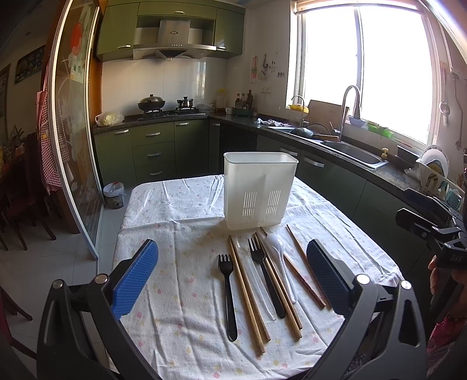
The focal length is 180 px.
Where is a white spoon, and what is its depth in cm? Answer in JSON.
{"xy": [273, 239], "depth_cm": 35.1}
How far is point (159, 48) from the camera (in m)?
1.295
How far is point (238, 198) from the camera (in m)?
0.346
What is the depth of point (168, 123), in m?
1.670
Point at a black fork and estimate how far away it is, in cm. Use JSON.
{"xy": [258, 255], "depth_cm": 31.9}
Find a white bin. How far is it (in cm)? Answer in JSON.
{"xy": [258, 180], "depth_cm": 33.5}
